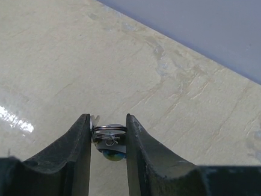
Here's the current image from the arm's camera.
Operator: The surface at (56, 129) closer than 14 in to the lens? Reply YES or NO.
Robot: YES
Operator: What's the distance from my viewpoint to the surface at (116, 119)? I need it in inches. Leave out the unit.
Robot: 8.2
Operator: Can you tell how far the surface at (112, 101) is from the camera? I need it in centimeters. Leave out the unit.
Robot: 21.3
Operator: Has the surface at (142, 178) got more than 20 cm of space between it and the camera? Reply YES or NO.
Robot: NO
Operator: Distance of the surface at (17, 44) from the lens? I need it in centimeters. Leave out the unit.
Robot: 21.5
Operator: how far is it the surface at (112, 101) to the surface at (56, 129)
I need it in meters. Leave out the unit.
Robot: 0.054
